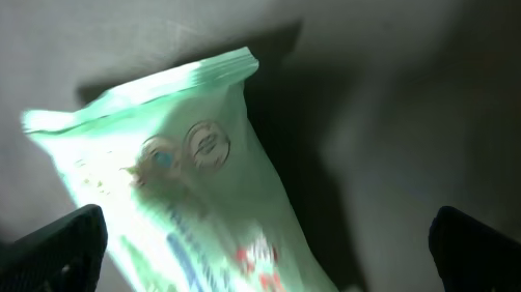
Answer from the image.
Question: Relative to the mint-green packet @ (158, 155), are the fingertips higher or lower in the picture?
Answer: lower

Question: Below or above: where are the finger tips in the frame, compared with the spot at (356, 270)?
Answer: above

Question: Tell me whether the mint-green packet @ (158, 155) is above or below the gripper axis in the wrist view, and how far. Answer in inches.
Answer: up by 0.5

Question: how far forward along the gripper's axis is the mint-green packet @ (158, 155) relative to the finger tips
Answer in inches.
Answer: 0.6

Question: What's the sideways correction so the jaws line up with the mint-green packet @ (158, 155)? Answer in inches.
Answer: left by 1.3

